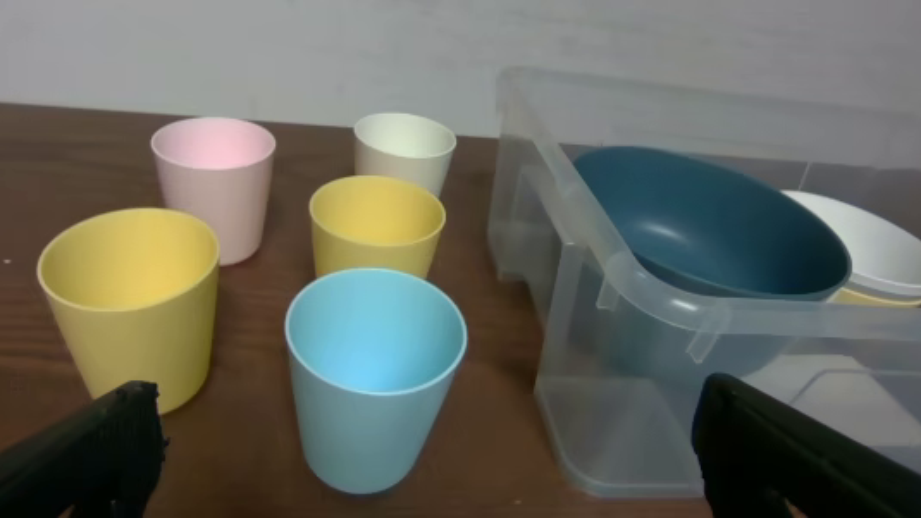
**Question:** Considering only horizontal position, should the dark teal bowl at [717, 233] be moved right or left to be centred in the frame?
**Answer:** left

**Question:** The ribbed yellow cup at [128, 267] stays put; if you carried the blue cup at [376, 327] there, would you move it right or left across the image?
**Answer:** left

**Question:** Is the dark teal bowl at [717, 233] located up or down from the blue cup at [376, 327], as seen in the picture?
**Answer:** up

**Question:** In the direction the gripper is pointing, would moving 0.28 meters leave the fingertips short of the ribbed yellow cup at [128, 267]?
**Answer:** no

